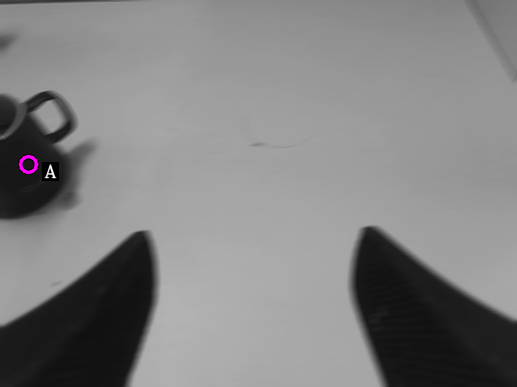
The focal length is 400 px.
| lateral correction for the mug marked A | left by 7.7 inches |
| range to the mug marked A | 13.8 inches |
